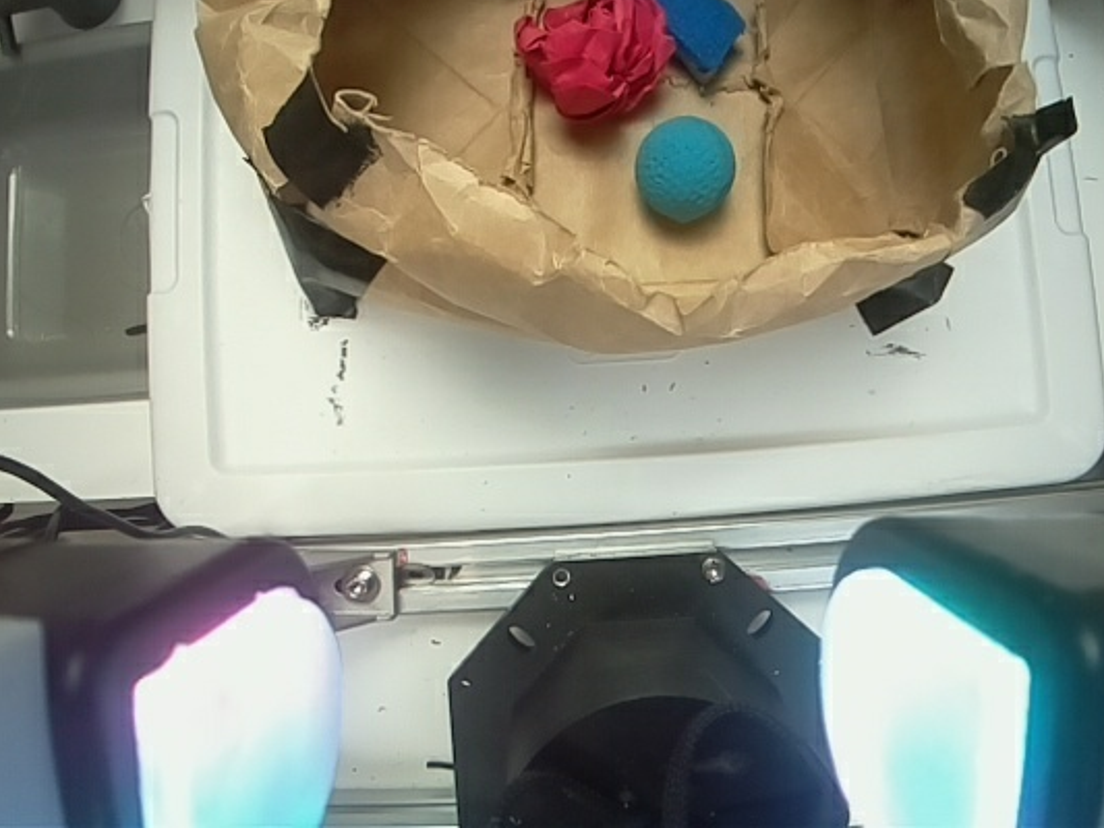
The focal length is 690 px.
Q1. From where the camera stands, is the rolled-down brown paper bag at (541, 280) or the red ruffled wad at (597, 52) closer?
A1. The rolled-down brown paper bag.

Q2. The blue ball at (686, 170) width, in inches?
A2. Roughly 1.6 in.

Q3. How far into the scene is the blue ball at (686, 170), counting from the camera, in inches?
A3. Roughly 10.5 in.

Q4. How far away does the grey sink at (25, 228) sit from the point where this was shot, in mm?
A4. Roughly 387 mm.

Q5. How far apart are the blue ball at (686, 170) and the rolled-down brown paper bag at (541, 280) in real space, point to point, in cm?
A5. Roughly 12.1 cm.

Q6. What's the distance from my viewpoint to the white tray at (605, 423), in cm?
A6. Roughly 29.0 cm.

